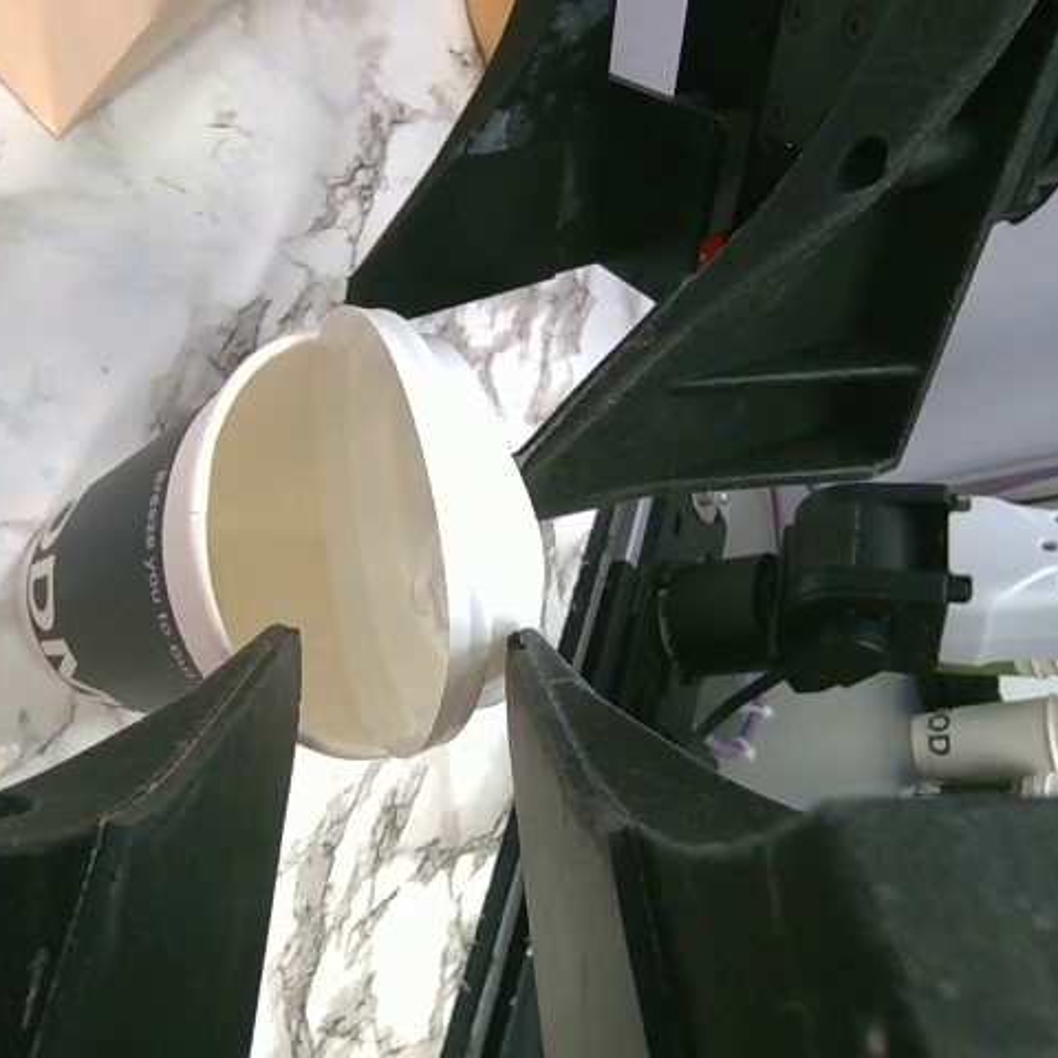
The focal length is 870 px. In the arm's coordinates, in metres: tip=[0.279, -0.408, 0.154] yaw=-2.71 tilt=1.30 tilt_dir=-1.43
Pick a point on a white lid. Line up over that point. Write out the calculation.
White lid: at (428, 516)
Where the gripper would land: (401, 648)
Gap right in the image: about -0.006 m, ignoring height (the point only appears right of the landing spot because of the viewpoint)
Gap up in the image: about 0.019 m
Image right, in the arm's axes = (cos(yaw), sin(yaw)) = (cos(-2.71), sin(-2.71)) = (-0.908, -0.418)
Image up, in the arm's axes = (-sin(yaw), cos(yaw)) = (0.418, -0.908)
Move = gap right * image right + gap up * image up = -0.006 * (-0.908, -0.418) + 0.019 * (0.418, -0.908) = (0.013, -0.015) m
Goal = tip + move = (0.279, -0.408) + (0.013, -0.015) = (0.292, -0.423) m
Length of the move = sqrt(0.013^2 + (-0.015)^2) = 0.01985 m
Already lined up (within 0.02 m)? 0.01985 < 0.02, so yes
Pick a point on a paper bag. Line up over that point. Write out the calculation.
Paper bag: at (62, 54)
Where the gripper would land: (401, 648)
Gap right in the image: about -0.041 m
Gap up in the image: about 0.175 m
Image right, in the arm's axes = (cos(yaw), sin(yaw)) = (cos(-2.71), sin(-2.71)) = (-0.908, -0.418)
Image up, in the arm's axes = (-sin(yaw), cos(yaw)) = (0.418, -0.908)
Move = gap right * image right + gap up * image up = -0.041 * (-0.908, -0.418) + 0.175 * (0.418, -0.908) = (0.110, -0.142) m
Goal = tip + move = (0.279, -0.408) + (0.110, -0.142) = (0.389, -0.550) m
Length of the move = sqrt(0.110^2 + (-0.142)^2) = 0.180 m
Already lined up (within 0.02 m)? 0.180 >= 0.02, so no
